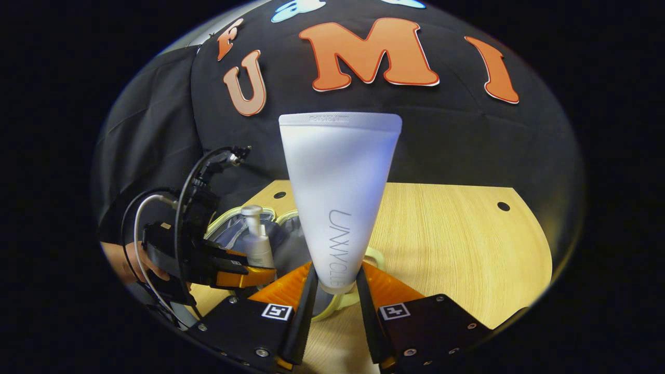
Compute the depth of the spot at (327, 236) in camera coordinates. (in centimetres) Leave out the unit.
8.4
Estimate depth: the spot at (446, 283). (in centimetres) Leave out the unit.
22.4
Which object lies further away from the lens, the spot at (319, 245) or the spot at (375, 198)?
spot at (319, 245)
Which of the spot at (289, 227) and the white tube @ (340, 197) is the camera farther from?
spot at (289, 227)
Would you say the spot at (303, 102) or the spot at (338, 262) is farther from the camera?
spot at (303, 102)
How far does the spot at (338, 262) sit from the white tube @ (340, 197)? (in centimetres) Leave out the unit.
5.7
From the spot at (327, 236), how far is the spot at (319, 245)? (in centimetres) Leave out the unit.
1.2
